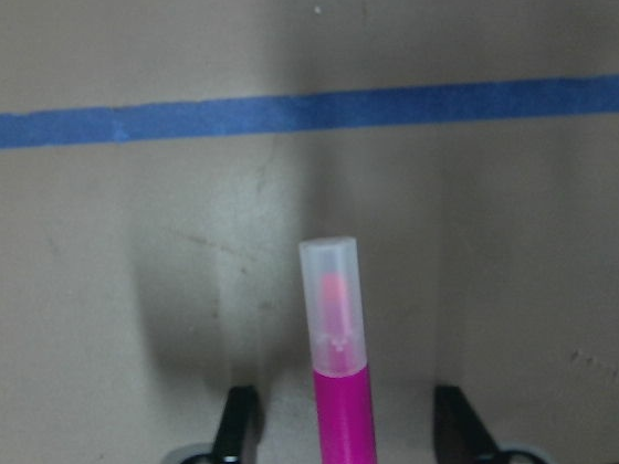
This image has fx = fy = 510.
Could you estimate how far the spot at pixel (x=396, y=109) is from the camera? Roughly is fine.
Its depth is about 139 millimeters.
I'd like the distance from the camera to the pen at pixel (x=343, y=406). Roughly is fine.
144 millimeters from the camera.
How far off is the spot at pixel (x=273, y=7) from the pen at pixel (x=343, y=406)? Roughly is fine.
Just about 111 millimeters.
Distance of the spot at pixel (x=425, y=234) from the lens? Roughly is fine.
That's 143 millimeters.
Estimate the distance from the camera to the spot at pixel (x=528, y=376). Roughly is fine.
Depth: 148 millimeters.
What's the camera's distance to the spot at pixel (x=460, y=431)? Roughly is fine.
Around 129 millimeters.
